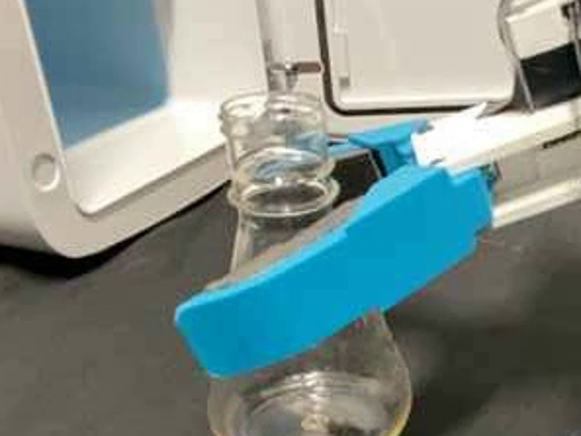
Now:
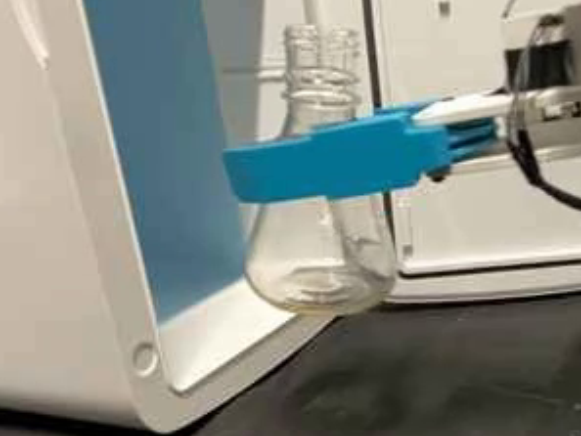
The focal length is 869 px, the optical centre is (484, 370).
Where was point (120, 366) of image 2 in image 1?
[17, 176]
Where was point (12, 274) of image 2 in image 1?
out of view
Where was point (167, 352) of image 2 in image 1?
[72, 171]
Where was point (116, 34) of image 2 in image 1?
out of view
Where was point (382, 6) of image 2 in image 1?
out of view
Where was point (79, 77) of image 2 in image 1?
out of view
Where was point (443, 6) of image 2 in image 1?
out of view
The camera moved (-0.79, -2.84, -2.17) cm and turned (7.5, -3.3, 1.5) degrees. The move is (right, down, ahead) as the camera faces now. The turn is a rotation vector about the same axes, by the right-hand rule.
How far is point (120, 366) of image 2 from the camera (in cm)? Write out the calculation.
Same point in image 1: (17, 176)
Lens distortion: too large to triangulate
Depth by eye ≈ 48.6 cm
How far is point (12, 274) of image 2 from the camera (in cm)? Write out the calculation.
Same point in image 1: out of view, so can't triangulate
Depth by eye ≈ 48.6 cm
